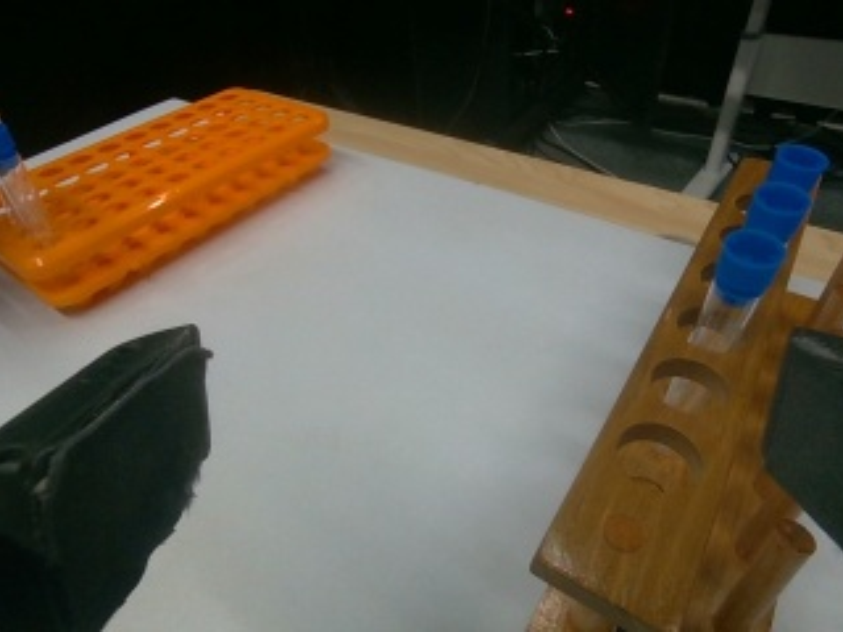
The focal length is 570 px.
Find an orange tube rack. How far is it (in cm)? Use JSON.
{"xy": [156, 185], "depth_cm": 37.9}
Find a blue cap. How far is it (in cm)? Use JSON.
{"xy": [749, 259], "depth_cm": 16.5}
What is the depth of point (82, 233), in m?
0.342
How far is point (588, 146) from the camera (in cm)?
184.7
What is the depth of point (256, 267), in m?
0.383
